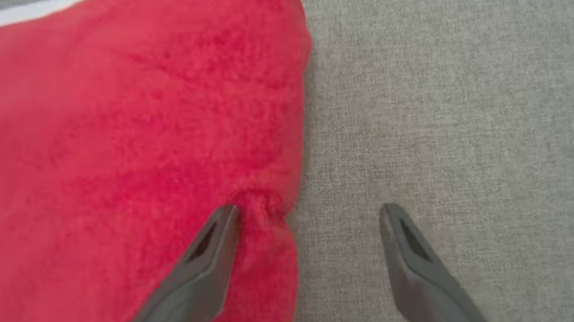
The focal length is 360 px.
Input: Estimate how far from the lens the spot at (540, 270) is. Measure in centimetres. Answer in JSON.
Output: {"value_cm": 10.9}
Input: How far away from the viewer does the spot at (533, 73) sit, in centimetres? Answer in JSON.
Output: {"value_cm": 13.0}
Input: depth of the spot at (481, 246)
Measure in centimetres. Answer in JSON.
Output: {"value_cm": 11.5}
